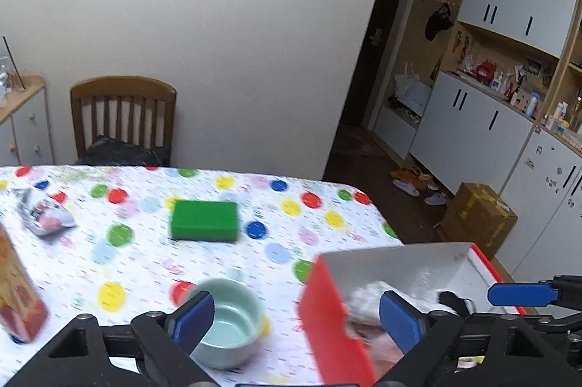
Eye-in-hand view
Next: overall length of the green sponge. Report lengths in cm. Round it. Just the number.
10
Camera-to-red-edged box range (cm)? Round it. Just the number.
46
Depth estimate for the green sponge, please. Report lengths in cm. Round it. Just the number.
46
